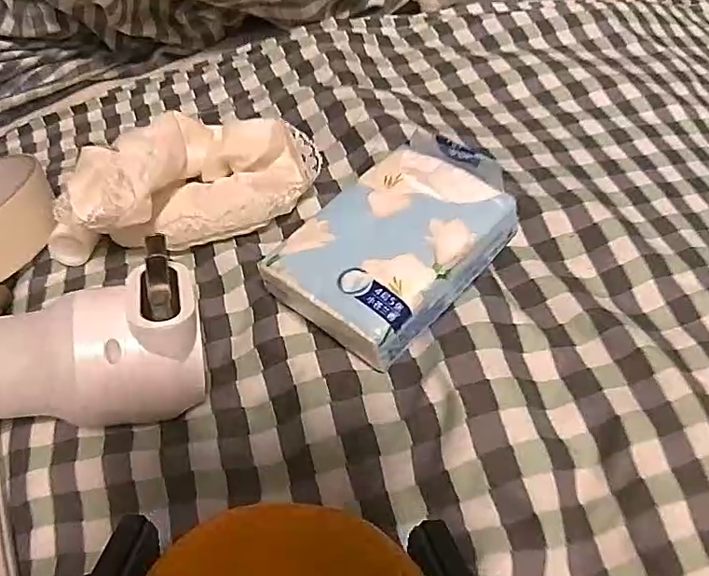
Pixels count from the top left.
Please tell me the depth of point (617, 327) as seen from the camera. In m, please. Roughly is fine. 0.17 m
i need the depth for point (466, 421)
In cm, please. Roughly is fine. 15 cm
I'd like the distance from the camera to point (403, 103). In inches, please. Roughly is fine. 10 in
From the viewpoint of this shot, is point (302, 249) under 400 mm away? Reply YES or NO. YES
